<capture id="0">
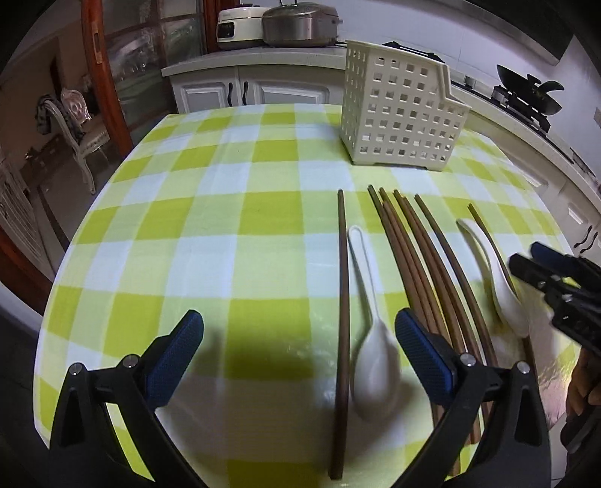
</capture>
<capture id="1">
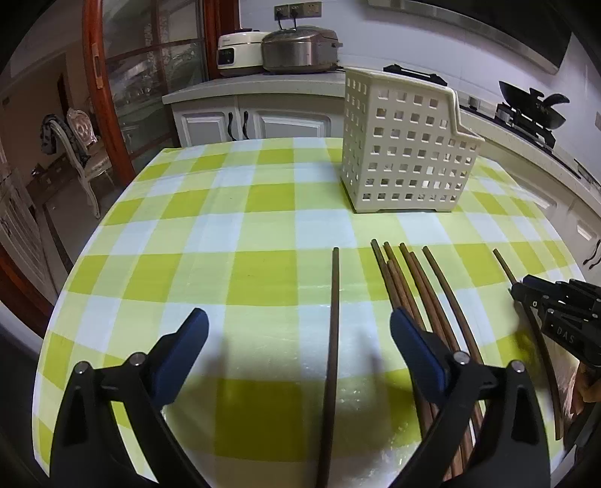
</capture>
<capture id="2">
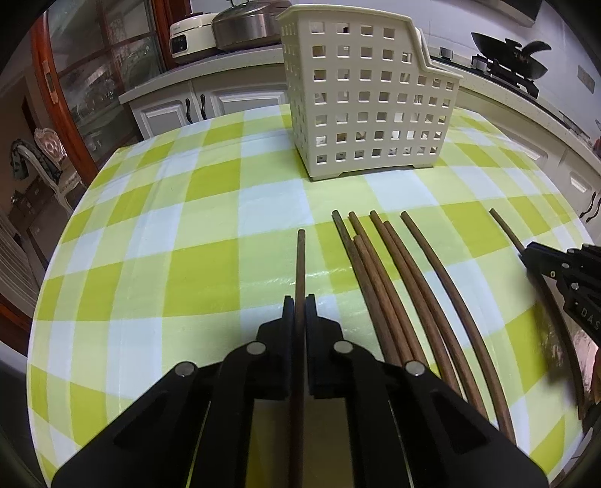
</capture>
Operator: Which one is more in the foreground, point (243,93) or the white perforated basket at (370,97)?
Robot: The white perforated basket at (370,97)
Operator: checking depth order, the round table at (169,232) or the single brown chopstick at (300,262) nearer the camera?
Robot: The single brown chopstick
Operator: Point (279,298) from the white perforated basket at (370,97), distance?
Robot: 6.2 inches
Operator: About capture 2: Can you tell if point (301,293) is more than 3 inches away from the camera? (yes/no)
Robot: Yes
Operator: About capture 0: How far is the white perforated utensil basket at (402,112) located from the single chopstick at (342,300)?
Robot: 8.2 inches
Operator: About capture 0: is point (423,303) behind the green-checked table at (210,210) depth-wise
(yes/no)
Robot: No
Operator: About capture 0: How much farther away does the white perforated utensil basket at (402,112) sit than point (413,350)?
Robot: 4.6 inches
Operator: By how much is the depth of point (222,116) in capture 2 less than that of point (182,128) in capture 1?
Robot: 19.0 inches
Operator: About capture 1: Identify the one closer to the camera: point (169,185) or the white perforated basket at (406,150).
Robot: The white perforated basket at (406,150)
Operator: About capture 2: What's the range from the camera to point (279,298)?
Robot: 5.4 inches
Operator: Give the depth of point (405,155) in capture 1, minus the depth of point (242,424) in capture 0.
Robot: 3.4 inches
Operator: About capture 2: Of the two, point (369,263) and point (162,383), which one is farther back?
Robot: Point (369,263)
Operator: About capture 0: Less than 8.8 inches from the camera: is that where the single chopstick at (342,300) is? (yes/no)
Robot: Yes
